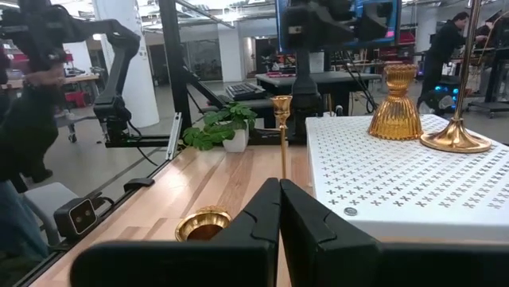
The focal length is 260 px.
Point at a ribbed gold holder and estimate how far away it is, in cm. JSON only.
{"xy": [394, 124], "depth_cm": 33.2}
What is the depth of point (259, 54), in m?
4.047
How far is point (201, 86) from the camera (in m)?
0.738
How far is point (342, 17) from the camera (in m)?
0.376
